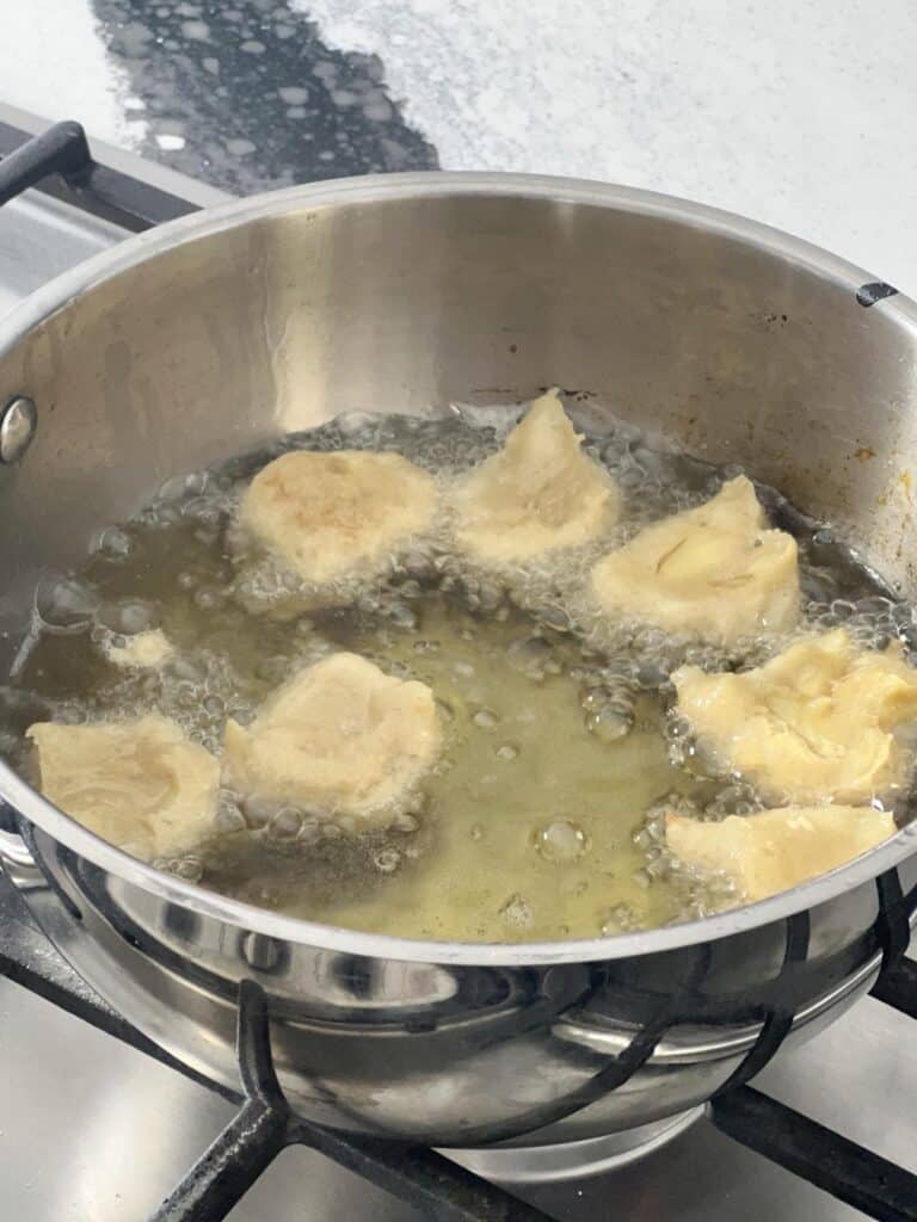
the pale dough piece located at (777, 844) size along longest axis ... 55 millimeters
the pale dough piece located at (777, 844) camera range ... 588 millimeters
